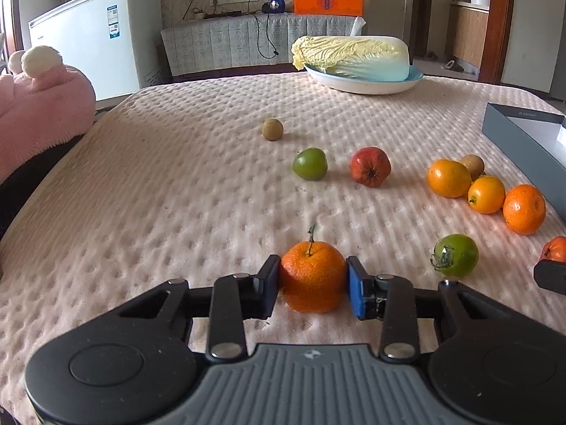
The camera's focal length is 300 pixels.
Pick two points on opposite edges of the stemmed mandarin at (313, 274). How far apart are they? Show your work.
Physical span: about 3.6 cm
Endpoints: (312, 312), (314, 240)
Apparent span = sqrt((314 - 312)^2 + (312 - 240)^2) = 72 px
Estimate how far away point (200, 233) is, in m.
0.195
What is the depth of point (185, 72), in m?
1.591
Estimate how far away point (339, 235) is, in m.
0.198
